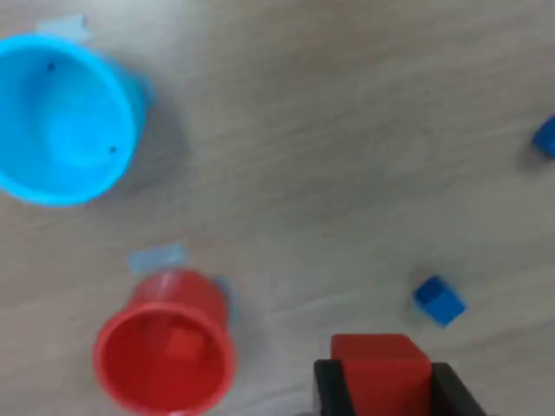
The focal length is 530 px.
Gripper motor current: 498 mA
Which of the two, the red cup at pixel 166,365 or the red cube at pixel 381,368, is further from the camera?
The red cup.

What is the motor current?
498 mA

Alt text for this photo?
A gripper holds a red block above a table with two cups and small blue cubes.

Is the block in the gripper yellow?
Red

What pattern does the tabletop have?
Woodgrain

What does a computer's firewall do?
It filters network traffic to block unwanted connections.

